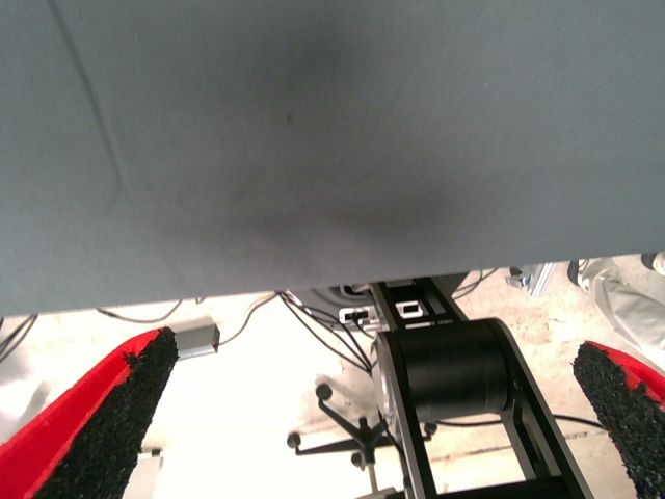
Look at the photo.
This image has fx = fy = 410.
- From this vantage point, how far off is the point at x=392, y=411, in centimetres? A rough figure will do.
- approx. 47 cm
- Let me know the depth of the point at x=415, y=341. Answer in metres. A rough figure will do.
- approx. 0.51 m
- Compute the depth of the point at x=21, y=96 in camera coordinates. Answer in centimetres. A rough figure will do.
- approx. 14 cm
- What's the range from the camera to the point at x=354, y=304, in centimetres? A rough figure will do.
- approx. 96 cm
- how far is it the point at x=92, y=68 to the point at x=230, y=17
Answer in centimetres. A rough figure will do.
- approx. 5 cm
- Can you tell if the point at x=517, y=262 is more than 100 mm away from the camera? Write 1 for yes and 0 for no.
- 1
